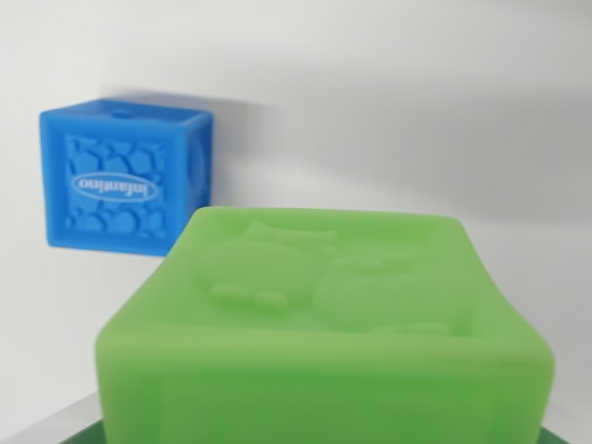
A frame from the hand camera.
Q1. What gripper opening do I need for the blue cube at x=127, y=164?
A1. About 7 cm.

